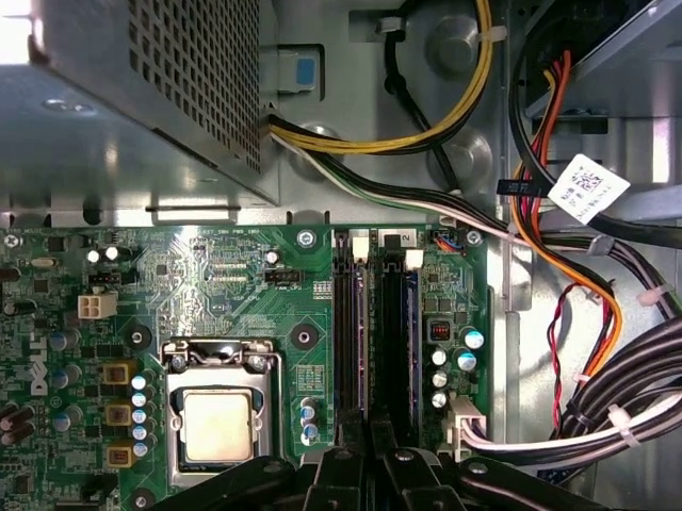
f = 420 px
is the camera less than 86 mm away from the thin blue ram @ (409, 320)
No.
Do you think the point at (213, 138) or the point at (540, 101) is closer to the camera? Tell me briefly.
The nearer one is the point at (213, 138).
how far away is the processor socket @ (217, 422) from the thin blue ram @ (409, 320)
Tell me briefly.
About 93 mm.
